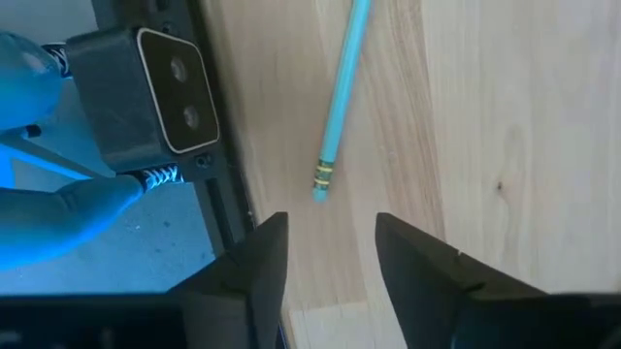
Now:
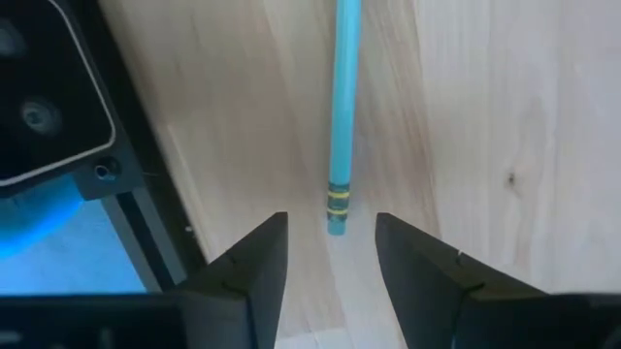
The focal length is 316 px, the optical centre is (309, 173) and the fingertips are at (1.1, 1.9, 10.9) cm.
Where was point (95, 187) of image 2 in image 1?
[193, 173]
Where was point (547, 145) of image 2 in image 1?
[527, 163]
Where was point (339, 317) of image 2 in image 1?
[361, 290]
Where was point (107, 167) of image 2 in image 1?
[204, 158]
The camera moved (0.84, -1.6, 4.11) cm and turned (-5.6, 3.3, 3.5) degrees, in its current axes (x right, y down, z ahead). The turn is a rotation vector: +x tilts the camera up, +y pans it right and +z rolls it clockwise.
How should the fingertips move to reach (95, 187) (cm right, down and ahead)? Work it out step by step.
Match in image 1: (193, 173)
Lens distortion: small
Corrected for the turn = (193, 173) rotated by (5.6, -3.3, -3.5) degrees = (171, 150)
Parallax in x = 171 - 95 = 76 px
Pixels from centre = 171 - 309 = -138 px
Depth = (focal length * move right - pixels from centre * move ahead) / parallax = (316 * 0.84 - (-138) * 4.11) / 76 = (265.44 - (-567.18)) / 76 = 832.62 / 76 = 11.0 cm
Right of the camera = (x - centre x) * depth / focal length = (95 - 309) * 11.0 / 316 = -7.4 cm
Down from the camera = (y - centre y) * depth / focal length = (187 - 173) * 11.0 / 316 = 0.5 cm
Offset = (right, down, depth) - fingertips = (-7.4, 0.5, 11.0) - (1.1, 1.9, 10.9) = (-8.5, -1.4, 0.1) cm
Would the fingertips close on that exact spot? no
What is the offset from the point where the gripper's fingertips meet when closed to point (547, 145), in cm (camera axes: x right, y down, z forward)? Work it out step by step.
Match in image 1: (527, 163)
Lens distortion: small
Corrected for the turn = (527, 163) rotated by (5.6, -3.3, -3.5) degrees = (501, 120)
Parallax in x = 501 - 547 = -46 px
Pixels from centre = 501 - 309 = 192 px
Depth = (focal length * move right - pixels from centre * move ahead) / parallax = (316 * 0.84 - 192 * 4.11) / (-46) = (265.44 - 789.12) / (-46) = -523.68 / (-46) = 11.4 cm
Right of the camera = (x - centre x) * depth / focal length = (547 - 309) * 11.4 / 316 = 8.6 cm
Down from the camera = (y - centre y) * depth / focal length = (145 - 173) * 11.4 / 316 = -1.0 cm
Offset = (right, down, depth) - fingertips = (8.6, -1.0, 11.4) - (1.1, 1.9, 10.9) = (7.5, -2.9, 0.5) cm
Would the fingertips close on that exact spot? no
